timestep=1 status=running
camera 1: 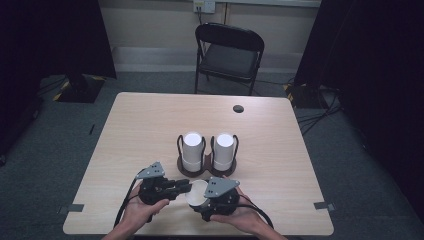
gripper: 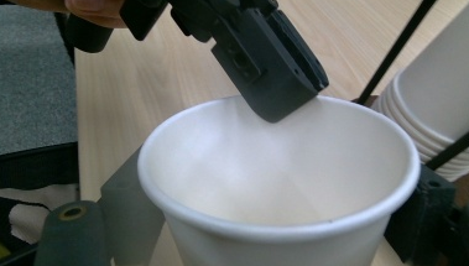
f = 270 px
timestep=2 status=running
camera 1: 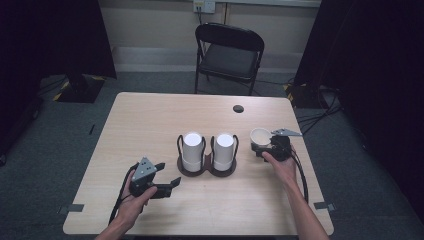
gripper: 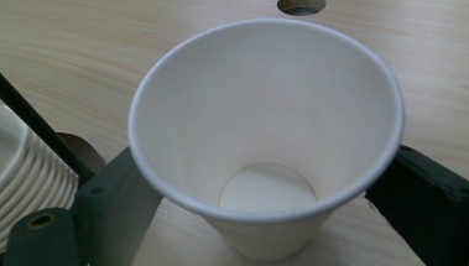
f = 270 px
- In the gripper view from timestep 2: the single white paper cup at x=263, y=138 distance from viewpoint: 5 in
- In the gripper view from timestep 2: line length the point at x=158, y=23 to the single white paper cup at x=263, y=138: 9 in
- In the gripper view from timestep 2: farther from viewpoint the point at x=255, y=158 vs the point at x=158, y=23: the point at x=158, y=23
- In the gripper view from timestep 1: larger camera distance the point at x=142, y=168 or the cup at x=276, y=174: the cup at x=276, y=174
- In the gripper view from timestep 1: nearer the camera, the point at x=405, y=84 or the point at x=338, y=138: the point at x=338, y=138
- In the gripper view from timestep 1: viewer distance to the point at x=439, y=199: 3 in
